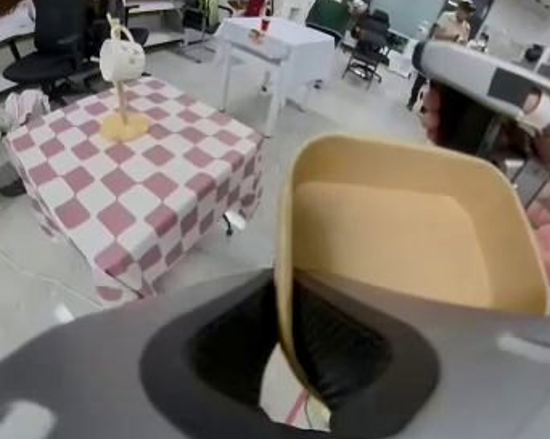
Q: Range to pixel <90, 87>, in m? No need to be exact. Tell me briefly.
A: Roughly 1.6 m from the viewpoint.
Q: At which pixel can you see any table, and how far away, in m? If something is missing from the image, reply null.
A: <134, 179>, 0.6 m
